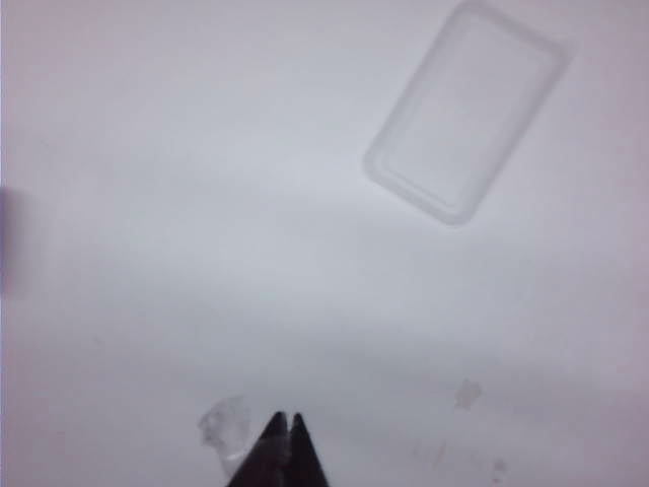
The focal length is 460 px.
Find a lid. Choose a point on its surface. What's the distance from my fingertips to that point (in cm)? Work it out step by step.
Where the fingertips would meet: pixel (287, 421), depth: about 9.6 cm
Lid: pixel (466, 113), depth: about 27.2 cm
Forward = object depth - fingertip depth = 27.2 - 9.6 = 17.6 cm
Right of the fingertips: about 8.9 cm
Down from the fingertips: about -11.3 cm
Distance = sqrt(forward^2 + right^2 + down^2) = sqrt(17.6^2 + 8.9^2 + (-11.3)^2) = 22.7 cm
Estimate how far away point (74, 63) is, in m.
0.295
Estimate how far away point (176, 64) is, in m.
0.289
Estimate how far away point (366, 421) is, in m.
0.269
